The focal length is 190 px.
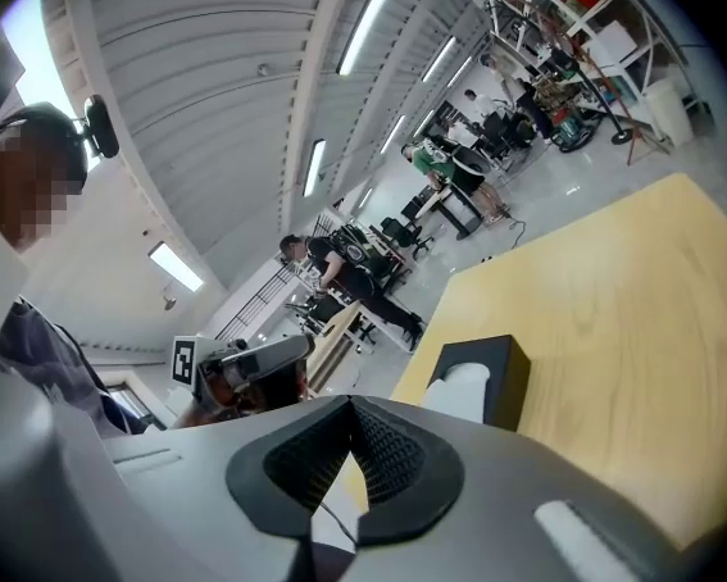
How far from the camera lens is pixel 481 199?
216.8 cm

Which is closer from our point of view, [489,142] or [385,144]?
[489,142]

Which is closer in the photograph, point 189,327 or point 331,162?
point 189,327

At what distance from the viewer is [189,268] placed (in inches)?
70.88

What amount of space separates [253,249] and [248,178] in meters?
1.70

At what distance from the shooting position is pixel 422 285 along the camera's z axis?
290.4 centimetres

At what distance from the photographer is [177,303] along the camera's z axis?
2.32 metres

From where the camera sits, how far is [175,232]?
1.44 m

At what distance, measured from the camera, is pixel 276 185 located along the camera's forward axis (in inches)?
110.93

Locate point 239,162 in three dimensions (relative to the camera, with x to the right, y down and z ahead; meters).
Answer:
(-1.454, -1.564, 1.834)

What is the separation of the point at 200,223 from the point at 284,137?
5.208 ft

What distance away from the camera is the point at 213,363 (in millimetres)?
175

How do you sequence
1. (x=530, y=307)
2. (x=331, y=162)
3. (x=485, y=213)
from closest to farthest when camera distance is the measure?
(x=530, y=307), (x=485, y=213), (x=331, y=162)

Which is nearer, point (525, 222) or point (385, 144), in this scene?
point (525, 222)

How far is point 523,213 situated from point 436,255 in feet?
5.42

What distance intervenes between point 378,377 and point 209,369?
2042 mm

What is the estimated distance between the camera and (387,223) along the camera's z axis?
4.27 meters

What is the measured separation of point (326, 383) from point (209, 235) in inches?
118.92

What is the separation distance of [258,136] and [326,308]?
2403 mm

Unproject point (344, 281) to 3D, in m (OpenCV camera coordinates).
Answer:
(-0.168, -0.084, 1.694)

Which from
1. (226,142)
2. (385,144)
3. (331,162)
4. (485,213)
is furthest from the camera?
(385,144)

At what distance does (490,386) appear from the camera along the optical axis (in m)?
0.18

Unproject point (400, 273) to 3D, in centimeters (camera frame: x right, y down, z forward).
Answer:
(82.6, -38.5, 429.0)
